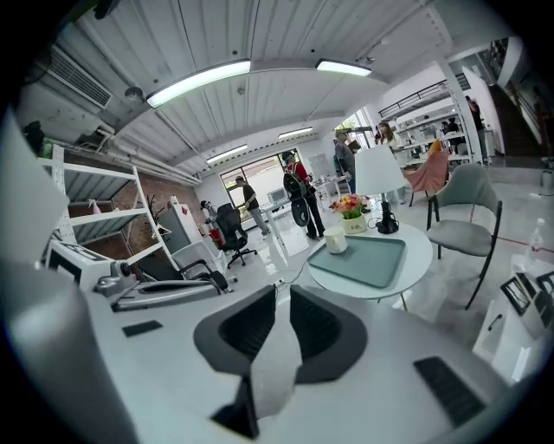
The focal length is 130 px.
<question>Q: distance between the cup at [336, 240] and pixel [227, 215]?</question>
<answer>around 6.6 ft</answer>
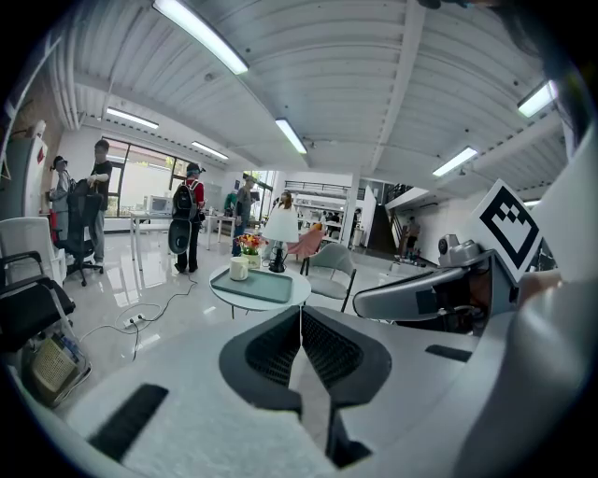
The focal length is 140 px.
<question>Q: distance between pixel [350, 261] and the cup at [239, 268]?</question>
<answer>around 3.6 ft</answer>
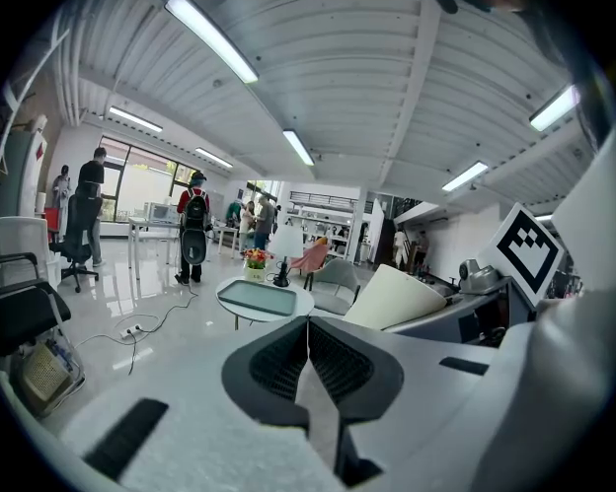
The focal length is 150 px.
<question>Q: distance between pixel [361, 209] and pixel [299, 138]?</question>
<answer>around 8.4 ft</answer>
